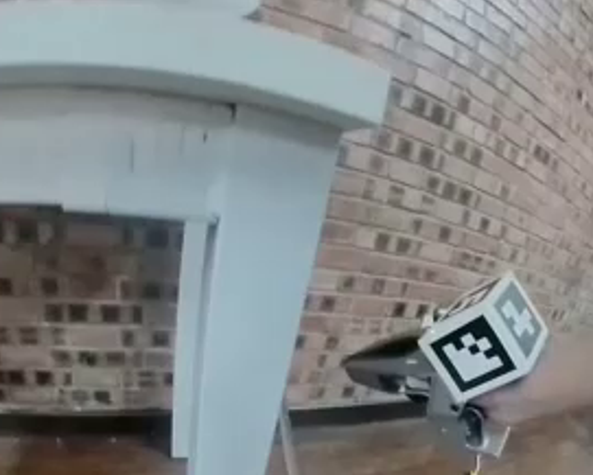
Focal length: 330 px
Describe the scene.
A white piece of furniture with a flat top and upright legs stands in front of a brick wall, above a brown floor. To the right, a cube with black and white markers is attached to a grey device, with what looks like part of a hand or arm beside it.
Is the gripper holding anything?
No object can be seen held in a gripper in this view.
Taking depth into account, what's the distance between the table leg at column 237, row 336 and point column 20, row 224?
69.3 cm
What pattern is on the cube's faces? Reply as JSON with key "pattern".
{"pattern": "black and white square fiducial markers"}
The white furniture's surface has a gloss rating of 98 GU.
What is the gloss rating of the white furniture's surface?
98 GU
